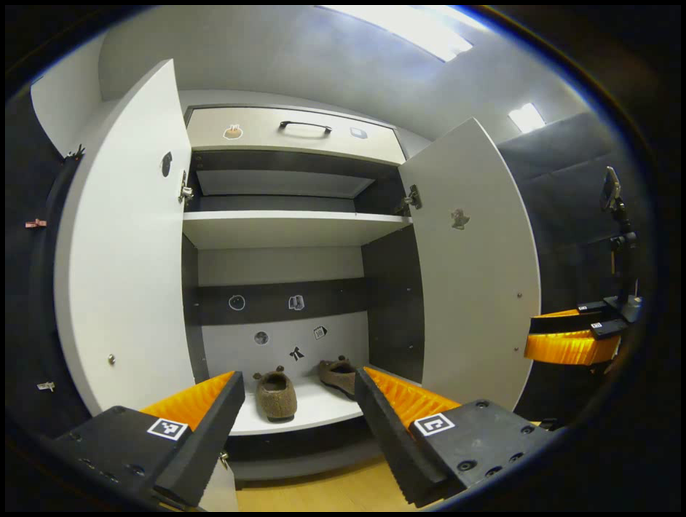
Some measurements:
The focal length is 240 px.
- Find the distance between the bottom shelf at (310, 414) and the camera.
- Roughly 37.2 centimetres from the viewpoint.
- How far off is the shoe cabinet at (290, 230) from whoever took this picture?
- The camera is 50.1 centimetres from the shoe cabinet at (290, 230).
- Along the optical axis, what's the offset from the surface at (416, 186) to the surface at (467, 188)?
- Roughly -12.9 centimetres.
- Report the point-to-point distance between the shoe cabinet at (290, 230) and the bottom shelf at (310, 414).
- Straight line: 45.5 centimetres.
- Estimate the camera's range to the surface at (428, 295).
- It's roughly 47.5 centimetres from the lens.
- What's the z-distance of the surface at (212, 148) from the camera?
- Depth: 38.7 centimetres.
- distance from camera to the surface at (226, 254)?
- That's 58.2 centimetres.
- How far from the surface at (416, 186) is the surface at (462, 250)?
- Somewhere around 20.3 centimetres.
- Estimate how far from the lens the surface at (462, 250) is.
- That's 39.5 centimetres.
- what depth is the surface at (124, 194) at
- 12.4 centimetres or so.
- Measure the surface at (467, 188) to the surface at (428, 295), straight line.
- Approximately 25.7 centimetres.
